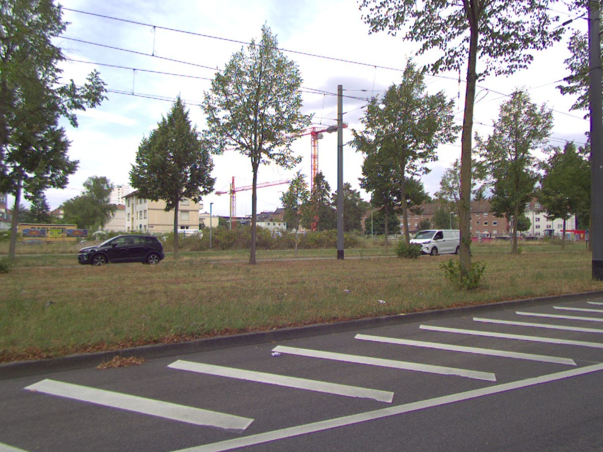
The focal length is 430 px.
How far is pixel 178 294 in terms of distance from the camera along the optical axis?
8.09 m

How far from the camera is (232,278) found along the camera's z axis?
438 inches

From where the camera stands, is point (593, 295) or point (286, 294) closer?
point (286, 294)

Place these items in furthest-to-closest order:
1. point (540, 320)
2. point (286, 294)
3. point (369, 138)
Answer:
point (369, 138)
point (286, 294)
point (540, 320)

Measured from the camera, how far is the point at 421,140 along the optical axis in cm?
2568

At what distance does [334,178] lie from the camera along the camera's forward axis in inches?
865

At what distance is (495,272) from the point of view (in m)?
13.6

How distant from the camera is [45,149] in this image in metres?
25.0

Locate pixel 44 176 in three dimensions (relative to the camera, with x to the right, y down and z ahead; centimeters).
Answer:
(-1478, -277, 2354)

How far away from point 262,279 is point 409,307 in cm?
478

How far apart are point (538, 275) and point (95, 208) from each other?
234 ft

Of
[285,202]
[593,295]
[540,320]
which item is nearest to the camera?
[540,320]

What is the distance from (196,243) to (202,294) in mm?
32170

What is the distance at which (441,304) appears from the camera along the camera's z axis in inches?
301

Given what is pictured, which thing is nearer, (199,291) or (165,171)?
(199,291)

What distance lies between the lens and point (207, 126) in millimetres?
17758

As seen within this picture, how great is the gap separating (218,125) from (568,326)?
14383 mm

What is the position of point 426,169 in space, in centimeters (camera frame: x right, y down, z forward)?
(755, -332, 2631)

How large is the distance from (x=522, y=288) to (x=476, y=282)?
100cm

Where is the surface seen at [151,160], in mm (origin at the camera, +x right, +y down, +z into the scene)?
(-9799, -4114, 27154)

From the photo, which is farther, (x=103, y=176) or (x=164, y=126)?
(x=103, y=176)

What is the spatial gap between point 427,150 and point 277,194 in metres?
13.8

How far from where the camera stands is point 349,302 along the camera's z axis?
291 inches
